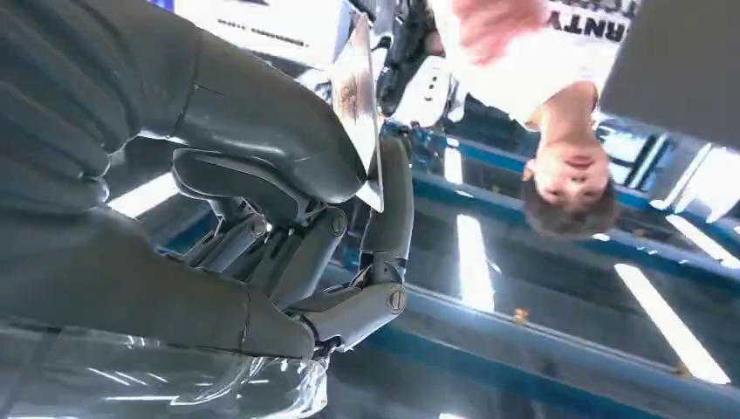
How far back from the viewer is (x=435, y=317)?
8.601ft

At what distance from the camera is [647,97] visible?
21.4 cm

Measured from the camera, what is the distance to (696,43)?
0.206 meters

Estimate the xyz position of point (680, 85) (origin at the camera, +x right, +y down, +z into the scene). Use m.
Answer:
(0.175, -0.071, 0.211)

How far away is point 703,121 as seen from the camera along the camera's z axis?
8.36 inches

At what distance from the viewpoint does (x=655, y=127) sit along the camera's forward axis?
218 millimetres

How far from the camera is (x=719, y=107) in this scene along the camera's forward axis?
21.0 centimetres

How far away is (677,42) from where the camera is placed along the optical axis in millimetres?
208

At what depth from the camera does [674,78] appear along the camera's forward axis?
0.211 metres

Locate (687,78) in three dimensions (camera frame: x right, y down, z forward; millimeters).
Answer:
(178, -75, 210)

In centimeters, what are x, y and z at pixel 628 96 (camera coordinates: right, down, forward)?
(14.9, -6.7, 21.6)

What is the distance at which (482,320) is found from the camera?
8.357ft

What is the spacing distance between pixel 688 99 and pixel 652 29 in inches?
1.76

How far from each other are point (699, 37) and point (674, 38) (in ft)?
0.040
